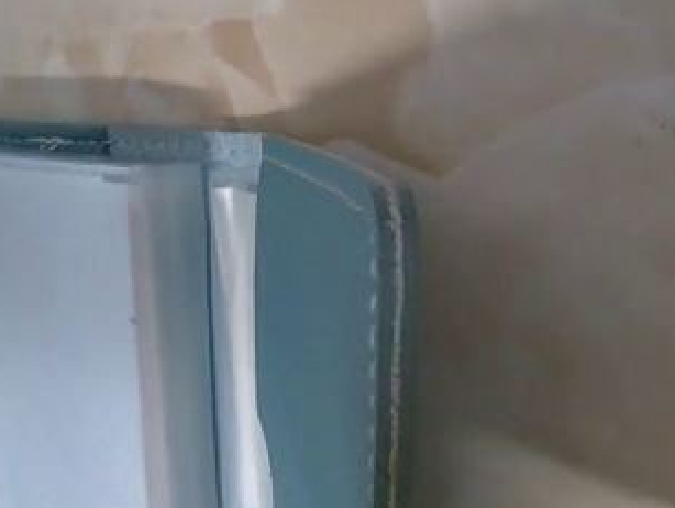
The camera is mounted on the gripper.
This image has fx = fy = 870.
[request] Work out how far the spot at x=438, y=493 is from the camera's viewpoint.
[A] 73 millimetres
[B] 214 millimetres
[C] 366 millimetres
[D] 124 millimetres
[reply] [D] 124 millimetres
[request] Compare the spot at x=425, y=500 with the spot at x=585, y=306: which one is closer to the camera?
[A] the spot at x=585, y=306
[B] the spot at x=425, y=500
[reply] [A] the spot at x=585, y=306
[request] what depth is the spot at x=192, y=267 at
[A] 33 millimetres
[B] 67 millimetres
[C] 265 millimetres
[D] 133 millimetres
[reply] [D] 133 millimetres
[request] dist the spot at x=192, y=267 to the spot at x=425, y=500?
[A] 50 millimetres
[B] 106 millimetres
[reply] [A] 50 millimetres
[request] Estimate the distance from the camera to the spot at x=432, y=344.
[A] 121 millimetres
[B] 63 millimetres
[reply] [A] 121 millimetres
